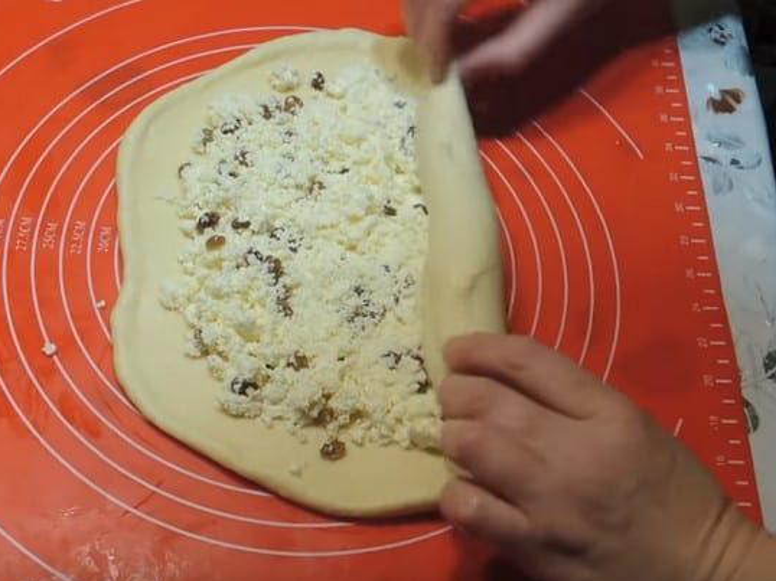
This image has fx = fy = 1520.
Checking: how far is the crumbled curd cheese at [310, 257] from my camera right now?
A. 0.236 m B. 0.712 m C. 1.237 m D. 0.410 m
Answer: B
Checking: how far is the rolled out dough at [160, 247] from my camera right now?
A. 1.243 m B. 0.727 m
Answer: B
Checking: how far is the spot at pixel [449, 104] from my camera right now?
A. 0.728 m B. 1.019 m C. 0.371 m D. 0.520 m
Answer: A
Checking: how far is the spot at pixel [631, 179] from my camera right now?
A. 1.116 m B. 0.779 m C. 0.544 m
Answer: B
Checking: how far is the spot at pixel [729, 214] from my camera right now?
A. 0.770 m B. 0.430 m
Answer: A
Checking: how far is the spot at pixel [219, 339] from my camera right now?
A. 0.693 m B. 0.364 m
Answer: A
